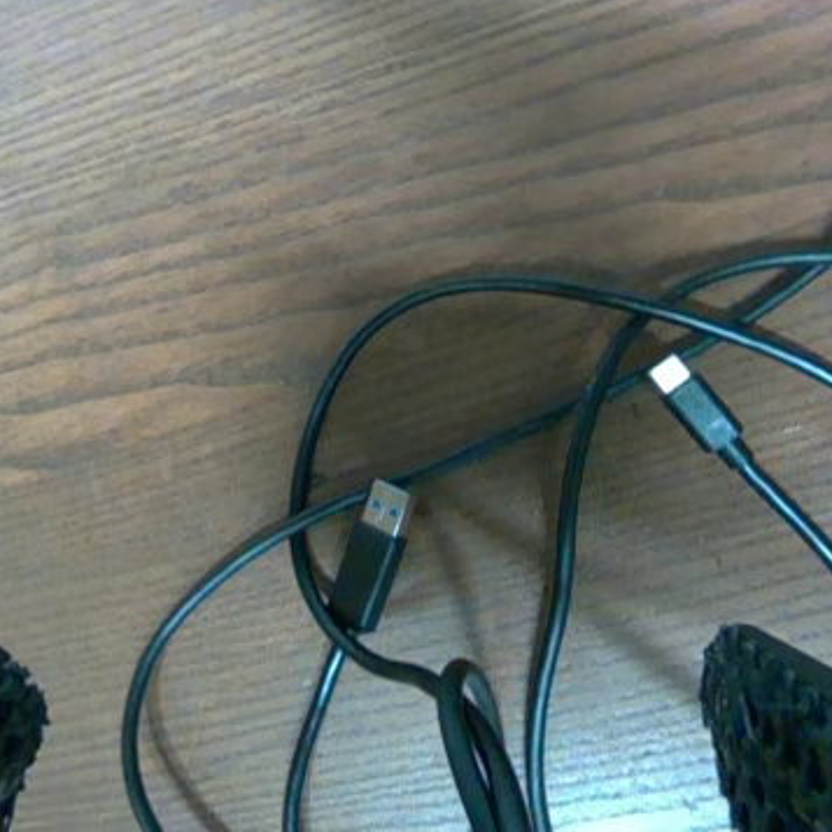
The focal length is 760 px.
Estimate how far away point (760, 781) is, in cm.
8.3
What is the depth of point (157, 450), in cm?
23.3
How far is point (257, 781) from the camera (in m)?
0.207
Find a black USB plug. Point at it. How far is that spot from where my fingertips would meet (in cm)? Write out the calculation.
Where the fingertips would meet: pixel (353, 682), depth ≈ 9.5 cm
Black USB plug: pixel (378, 539), depth ≈ 19.8 cm
Forward = object depth − fingertip depth = 19.8 − 9.5 = 10.3 cm
Right of the fingertips ≈ 0.6 cm
Down from the fingertips ≈ -0.1 cm
Distance = √(forward² + right² + down²) = √(10.3² + 0.6² + (-0.1)²) = 10.3 cm
